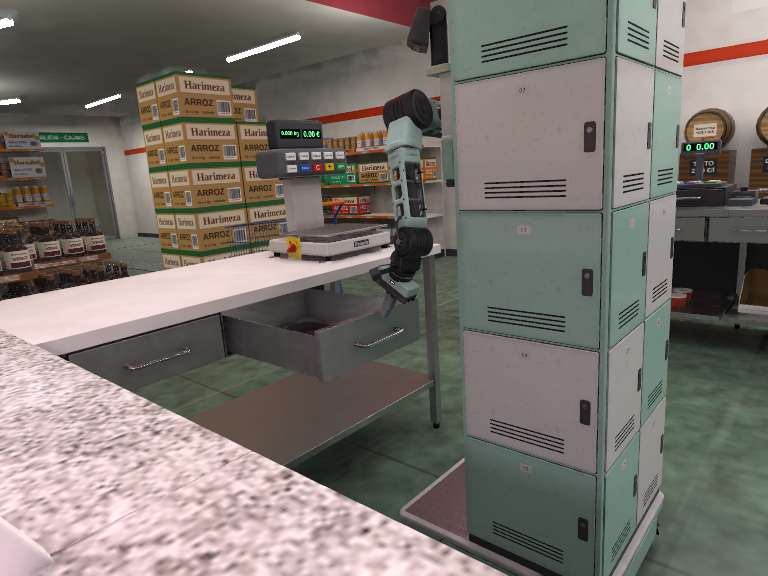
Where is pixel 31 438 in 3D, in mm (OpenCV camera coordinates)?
(-486, 207, 731)

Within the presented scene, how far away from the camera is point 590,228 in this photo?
1108mm

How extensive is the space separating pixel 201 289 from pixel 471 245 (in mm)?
890

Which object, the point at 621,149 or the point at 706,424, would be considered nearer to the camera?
the point at 621,149

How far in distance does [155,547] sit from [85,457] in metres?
0.242

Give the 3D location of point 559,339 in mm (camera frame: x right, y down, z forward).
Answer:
(398, 117, 1204)

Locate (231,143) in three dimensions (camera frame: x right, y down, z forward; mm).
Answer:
(-1526, -1446, 5314)

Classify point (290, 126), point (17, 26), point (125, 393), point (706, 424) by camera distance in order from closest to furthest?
point (125, 393) → point (290, 126) → point (706, 424) → point (17, 26)

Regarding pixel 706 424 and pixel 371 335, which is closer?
pixel 371 335

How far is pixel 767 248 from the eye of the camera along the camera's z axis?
349.1 cm

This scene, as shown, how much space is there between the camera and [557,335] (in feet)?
3.953

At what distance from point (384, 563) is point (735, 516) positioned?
186.1 cm

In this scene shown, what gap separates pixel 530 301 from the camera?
123.2cm

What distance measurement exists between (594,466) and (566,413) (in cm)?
13.1

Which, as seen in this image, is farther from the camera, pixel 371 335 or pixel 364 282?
pixel 364 282

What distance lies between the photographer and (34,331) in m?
1.304

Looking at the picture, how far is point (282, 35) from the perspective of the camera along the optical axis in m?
6.623

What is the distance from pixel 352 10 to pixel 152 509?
6226 millimetres

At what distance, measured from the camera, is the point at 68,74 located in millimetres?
8015

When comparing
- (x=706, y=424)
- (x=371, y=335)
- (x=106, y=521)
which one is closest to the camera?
(x=106, y=521)

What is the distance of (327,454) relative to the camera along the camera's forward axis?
2.358 meters

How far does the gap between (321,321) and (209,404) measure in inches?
56.56

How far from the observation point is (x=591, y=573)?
1273 mm
